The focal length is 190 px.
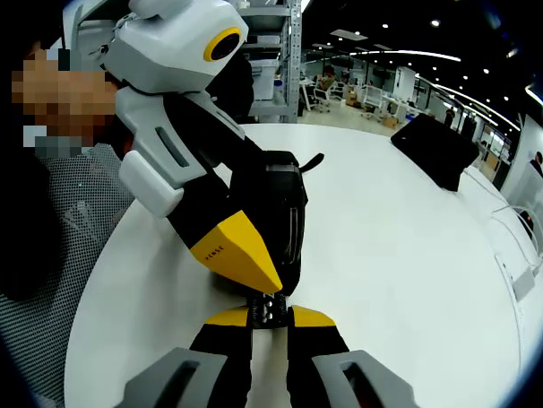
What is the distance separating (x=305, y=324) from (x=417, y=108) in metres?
5.426

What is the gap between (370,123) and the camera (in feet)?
10.900

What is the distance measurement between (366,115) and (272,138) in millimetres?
4550

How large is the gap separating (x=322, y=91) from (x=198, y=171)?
4.577m

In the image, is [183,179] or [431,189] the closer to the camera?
[183,179]

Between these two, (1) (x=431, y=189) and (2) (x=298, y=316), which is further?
(1) (x=431, y=189)

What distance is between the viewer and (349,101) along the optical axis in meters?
4.228

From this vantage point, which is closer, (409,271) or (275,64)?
(409,271)

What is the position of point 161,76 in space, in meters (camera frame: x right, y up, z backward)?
(-0.053, 0.063, -0.066)

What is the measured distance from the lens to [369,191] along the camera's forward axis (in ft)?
0.806

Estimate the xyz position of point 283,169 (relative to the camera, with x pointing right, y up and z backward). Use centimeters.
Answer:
(0.7, 2.1, -11.3)

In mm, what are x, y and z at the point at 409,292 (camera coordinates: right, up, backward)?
(129, -81, -128)

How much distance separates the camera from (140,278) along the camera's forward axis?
0.446ft

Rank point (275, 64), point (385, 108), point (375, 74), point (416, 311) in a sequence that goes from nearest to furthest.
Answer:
point (416, 311)
point (275, 64)
point (385, 108)
point (375, 74)

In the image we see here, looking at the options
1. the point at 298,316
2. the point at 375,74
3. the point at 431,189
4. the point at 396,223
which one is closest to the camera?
the point at 298,316

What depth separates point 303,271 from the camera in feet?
0.500

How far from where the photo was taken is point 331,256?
16.5 cm

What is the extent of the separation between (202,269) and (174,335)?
0.065m

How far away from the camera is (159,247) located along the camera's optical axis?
16.6cm

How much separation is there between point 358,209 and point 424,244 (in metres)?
0.098

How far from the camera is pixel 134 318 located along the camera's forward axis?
10.5 centimetres

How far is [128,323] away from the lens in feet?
0.330

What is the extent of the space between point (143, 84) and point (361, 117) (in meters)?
4.556
